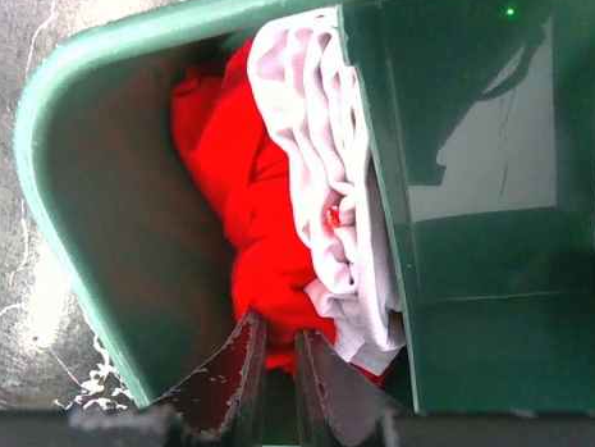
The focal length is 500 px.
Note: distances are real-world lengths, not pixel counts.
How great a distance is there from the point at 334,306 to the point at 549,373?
77mm

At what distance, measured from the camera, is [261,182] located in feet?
0.428

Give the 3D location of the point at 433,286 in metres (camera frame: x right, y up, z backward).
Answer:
(0.050, -0.023, -0.185)

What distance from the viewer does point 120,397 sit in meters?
0.257

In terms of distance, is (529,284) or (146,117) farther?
(529,284)

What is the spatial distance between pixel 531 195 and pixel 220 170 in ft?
0.332

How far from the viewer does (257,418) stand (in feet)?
0.345

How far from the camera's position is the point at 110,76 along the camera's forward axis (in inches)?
3.93

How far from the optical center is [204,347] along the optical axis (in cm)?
14.6

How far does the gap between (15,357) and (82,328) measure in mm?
55

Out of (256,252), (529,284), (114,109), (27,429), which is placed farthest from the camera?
(529,284)

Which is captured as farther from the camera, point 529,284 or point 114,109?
point 529,284

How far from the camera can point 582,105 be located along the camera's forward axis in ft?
0.493

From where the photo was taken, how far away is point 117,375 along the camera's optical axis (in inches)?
9.79

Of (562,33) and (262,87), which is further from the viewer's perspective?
(562,33)

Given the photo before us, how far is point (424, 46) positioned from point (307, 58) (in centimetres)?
5.3

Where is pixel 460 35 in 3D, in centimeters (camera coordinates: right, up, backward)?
(4.6, 5.3, -14.6)

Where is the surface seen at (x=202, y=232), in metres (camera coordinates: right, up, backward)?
(-0.029, -0.003, -0.152)

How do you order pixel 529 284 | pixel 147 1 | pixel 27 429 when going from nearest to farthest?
pixel 27 429 → pixel 147 1 → pixel 529 284

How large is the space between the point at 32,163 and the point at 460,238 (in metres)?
0.136

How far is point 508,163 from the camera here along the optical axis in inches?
6.33

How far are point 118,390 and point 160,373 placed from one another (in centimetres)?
15.2

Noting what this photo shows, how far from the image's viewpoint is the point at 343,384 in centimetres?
8.7
